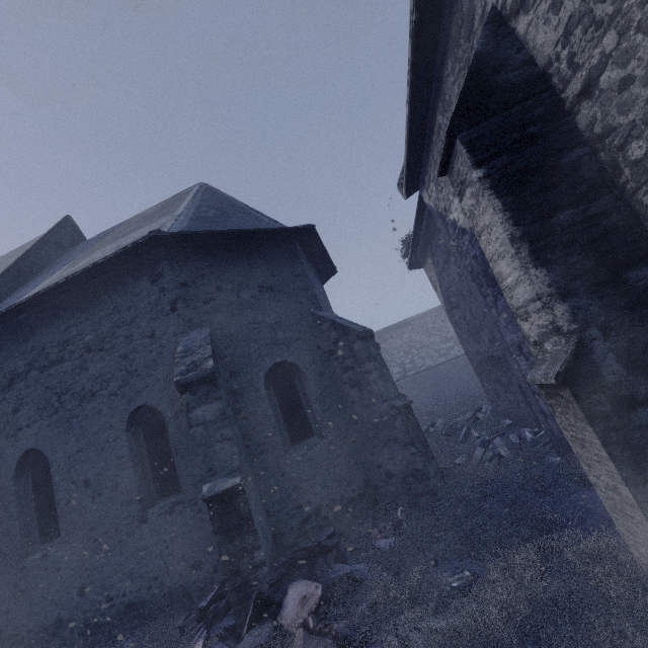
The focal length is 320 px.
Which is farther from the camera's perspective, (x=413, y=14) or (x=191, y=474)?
(x=191, y=474)

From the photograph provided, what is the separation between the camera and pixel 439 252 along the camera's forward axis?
1078 centimetres

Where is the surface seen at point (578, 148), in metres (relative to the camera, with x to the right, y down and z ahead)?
(2.34, -1.61, 2.97)

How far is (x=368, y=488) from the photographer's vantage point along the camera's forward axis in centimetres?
717

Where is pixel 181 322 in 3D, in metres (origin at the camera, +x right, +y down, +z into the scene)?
(-3.02, -0.03, 6.89)

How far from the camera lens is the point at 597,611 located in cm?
259

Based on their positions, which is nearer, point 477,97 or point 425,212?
point 477,97

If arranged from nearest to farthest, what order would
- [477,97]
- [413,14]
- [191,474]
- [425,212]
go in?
[477,97] → [413,14] → [191,474] → [425,212]

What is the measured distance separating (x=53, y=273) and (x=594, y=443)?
1262cm

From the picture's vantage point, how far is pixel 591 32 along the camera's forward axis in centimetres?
254

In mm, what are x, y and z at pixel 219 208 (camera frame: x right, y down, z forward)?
(-3143, -3477, 9719)

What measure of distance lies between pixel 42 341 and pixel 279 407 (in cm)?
581

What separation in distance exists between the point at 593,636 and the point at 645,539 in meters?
0.89

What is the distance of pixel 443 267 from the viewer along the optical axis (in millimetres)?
11039

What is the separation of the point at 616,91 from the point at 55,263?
14538 mm

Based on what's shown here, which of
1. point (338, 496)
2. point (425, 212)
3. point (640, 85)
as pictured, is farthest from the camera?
point (425, 212)

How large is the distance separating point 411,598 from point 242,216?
917 cm

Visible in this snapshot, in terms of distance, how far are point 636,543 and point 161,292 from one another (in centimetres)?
802

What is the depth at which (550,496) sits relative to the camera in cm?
557

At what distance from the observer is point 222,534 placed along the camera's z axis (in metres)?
4.79

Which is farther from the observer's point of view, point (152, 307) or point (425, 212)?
point (425, 212)

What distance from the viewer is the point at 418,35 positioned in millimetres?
4395

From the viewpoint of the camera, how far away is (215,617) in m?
5.08
